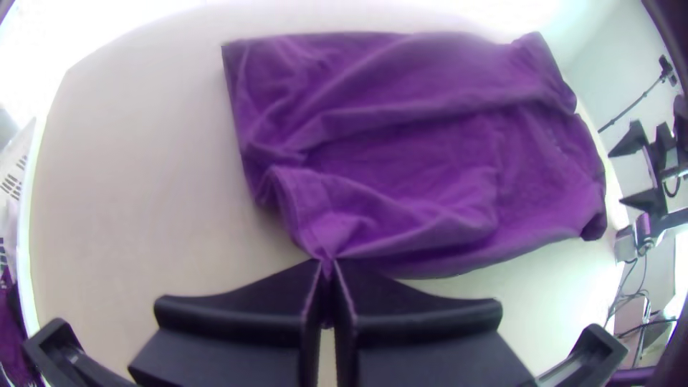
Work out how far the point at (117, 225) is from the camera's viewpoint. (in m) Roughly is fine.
About 0.14 metres.

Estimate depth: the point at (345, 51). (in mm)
About 215 millimetres.

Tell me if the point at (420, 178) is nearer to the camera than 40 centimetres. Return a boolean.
True

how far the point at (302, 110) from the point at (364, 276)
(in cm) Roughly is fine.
About 14 centimetres.

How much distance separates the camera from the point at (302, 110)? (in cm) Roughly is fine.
About 18 centimetres.

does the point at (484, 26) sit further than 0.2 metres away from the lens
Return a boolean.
True

